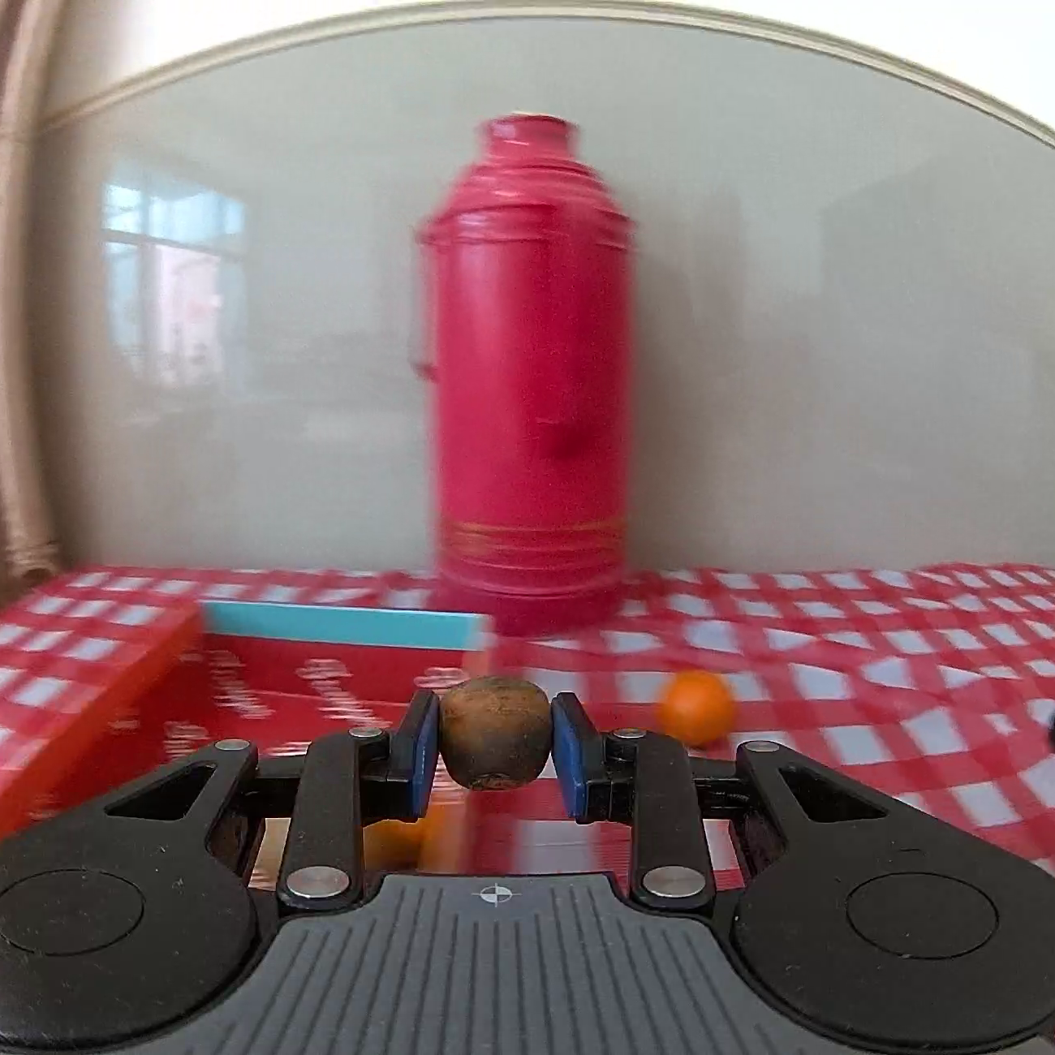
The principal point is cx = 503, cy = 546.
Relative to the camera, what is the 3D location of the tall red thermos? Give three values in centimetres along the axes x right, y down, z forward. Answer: (2.3, -6.5, 36.6)
